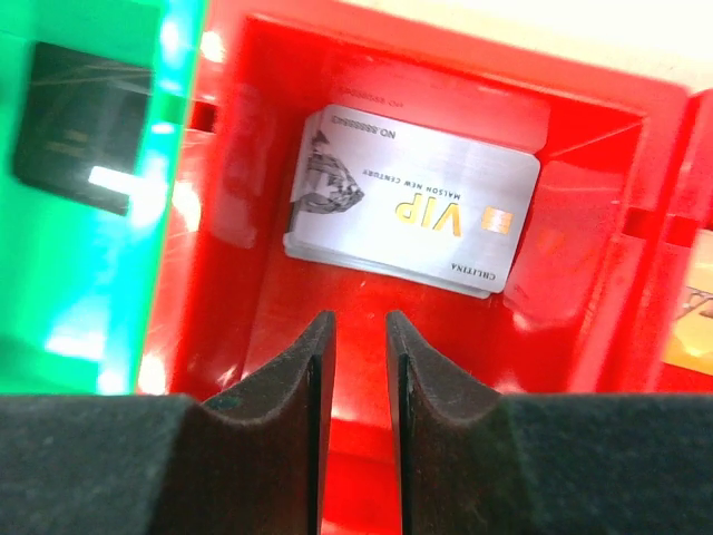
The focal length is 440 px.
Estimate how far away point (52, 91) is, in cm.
17.9
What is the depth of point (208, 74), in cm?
10.9
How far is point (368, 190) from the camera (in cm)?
17.2
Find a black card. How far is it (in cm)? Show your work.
Position in the image: (87, 100)
Edges: (67, 196), (95, 56)
Apparent size = sqrt((95 - 67)**2 + (196 - 56)**2) = 143 px
Actual size ~ 5.9 cm
Depth = focal length * actual size / apparent size = 440 * 5.9 / 143 = 18.2 cm
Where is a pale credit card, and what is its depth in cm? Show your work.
Position in the image: (402, 200)
Edges: (295, 175), (520, 231)
Apparent size = sqrt((520 - 295)**2 + (231 - 175)**2) = 232 px
Actual size ~ 9.1 cm
Depth = focal length * actual size / apparent size = 440 * 9.1 / 232 = 17.3 cm
